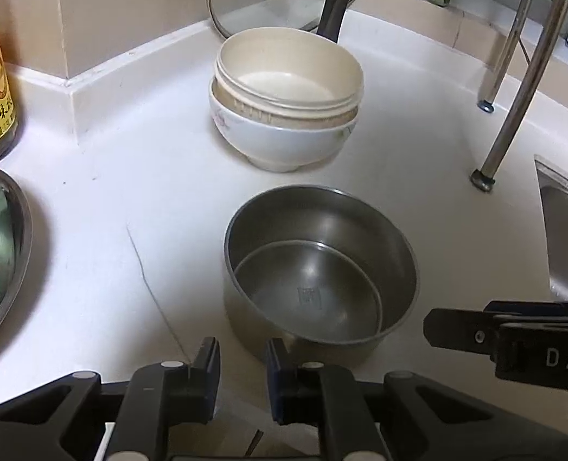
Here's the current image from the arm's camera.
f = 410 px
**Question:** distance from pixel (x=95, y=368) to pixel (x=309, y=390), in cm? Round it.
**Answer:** 16

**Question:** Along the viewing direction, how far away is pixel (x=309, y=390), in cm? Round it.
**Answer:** 10

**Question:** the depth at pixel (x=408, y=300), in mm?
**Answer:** 224

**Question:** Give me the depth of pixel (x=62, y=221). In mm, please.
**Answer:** 270

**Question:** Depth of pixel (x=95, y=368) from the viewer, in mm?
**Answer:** 201

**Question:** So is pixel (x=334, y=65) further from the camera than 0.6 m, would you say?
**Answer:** no

